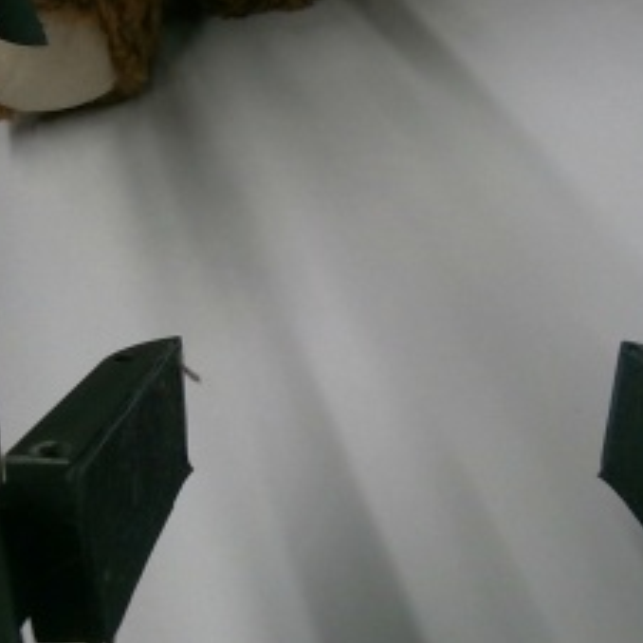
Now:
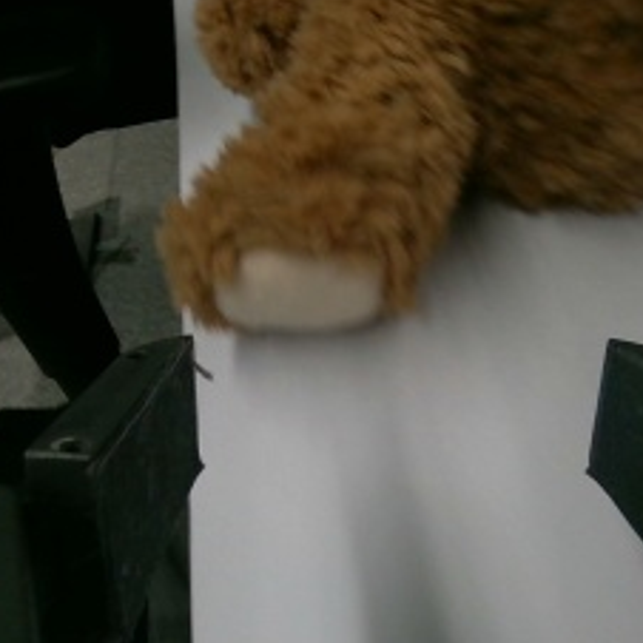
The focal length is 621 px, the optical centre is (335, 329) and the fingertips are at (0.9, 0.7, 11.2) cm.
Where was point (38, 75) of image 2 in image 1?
out of view
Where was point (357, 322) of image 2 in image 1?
[101, 96]
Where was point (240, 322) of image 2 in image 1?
[7, 104]
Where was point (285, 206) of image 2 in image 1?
out of view
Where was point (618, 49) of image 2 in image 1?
out of view
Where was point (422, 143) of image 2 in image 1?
out of view
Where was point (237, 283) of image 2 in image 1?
out of view
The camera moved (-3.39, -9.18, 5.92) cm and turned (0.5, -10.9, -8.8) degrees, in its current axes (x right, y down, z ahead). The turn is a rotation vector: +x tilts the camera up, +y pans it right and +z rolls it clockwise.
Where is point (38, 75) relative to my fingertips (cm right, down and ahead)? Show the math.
Match in image 1: out of view, so can't triangulate
Depth: about 29.5 cm
Right of the camera: about -14.3 cm
Down from the camera: about -12.2 cm
From the fingertips = (right, down, depth) - fingertips = (-14.3, -12.2, 29.5) - (0.9, 0.7, 11.2) = (-15.2, -12.9, 18.3) cm
Between the fingers? no
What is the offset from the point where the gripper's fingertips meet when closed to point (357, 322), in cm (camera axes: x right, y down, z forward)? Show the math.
Match in image 1: (101, 96)
Lens distortion: small
Without the rotation = (101, 96) rotated by (-0.5, 10.9, 8.8) degrees = (264, 90)
Shift in y = 90 - 322 = -232 px
Pixels from centre = 90 - 329 = -239 px
Depth = (focal length * move down - pixels from centre * move ahead) / shift = (621 * (-9.18) - (-239) * 5.92) / (-232) = (-5700.78 - (-1414.88)) / (-232) = -4285.9 / (-232) = 18.5 cm
Right of the camera = (x - centre x) * depth / focal length = (357 - 335) * 18.5 / 621 = 0.7 cm
Down from the camera = (y - centre y) * depth / focal length = (322 - 329) * 18.5 / 621 = -0.2 cm
From the fingertips = (right, down, depth) - fingertips = (0.7, -0.2, 18.5) - (0.9, 0.7, 11.2) = (-0.2, -0.9, 7.3) cm
Between the fingers? no
